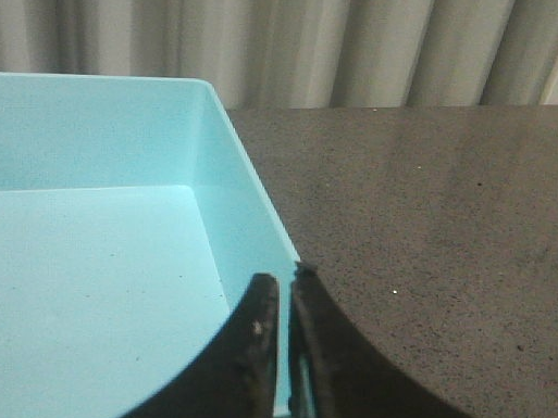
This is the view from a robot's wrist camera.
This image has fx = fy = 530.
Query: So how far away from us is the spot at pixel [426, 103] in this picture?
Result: The camera is 74.1 cm from the spot at pixel [426, 103].
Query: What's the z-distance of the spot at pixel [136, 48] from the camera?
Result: Its depth is about 59.2 cm.
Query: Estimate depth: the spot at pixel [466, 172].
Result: Approximately 62.7 cm.
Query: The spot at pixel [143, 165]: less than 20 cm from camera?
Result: no
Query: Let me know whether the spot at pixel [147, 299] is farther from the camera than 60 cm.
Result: no
